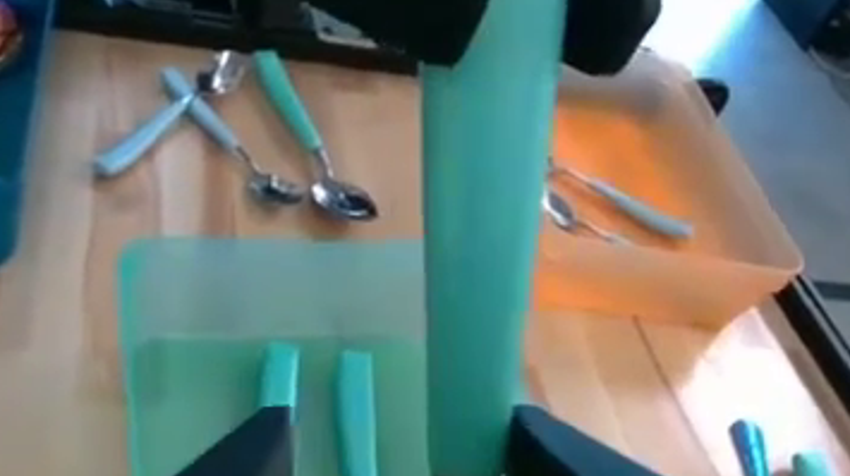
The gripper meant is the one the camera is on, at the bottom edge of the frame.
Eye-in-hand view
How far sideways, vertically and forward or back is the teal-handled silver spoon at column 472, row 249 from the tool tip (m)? right by 0.005, up by 0.031, back by 0.006
